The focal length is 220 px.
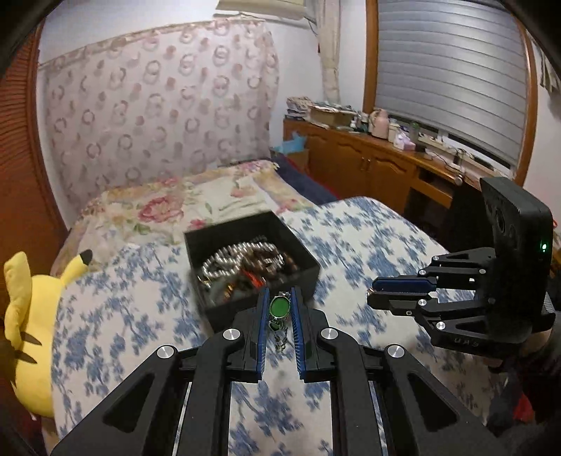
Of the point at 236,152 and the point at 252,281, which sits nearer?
the point at 252,281

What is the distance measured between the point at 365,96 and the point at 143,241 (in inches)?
80.23

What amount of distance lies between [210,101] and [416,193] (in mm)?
1862

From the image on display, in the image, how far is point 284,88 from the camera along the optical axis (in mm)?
1881

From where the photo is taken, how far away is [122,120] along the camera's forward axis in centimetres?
127.6

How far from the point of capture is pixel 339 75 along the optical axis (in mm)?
1668

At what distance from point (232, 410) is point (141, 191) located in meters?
1.332

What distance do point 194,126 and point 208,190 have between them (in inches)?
40.25

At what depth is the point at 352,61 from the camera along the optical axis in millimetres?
1467

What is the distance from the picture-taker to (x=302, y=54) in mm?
1670

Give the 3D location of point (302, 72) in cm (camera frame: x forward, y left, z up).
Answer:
(181.3, -23.8, 178.8)

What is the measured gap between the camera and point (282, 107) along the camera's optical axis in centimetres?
201.7

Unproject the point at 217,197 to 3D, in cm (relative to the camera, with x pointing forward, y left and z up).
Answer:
(107.7, 32.6, 21.6)

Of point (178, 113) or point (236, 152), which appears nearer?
point (178, 113)

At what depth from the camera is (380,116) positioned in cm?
136.3

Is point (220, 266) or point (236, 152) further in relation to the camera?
point (236, 152)

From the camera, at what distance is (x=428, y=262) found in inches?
12.32
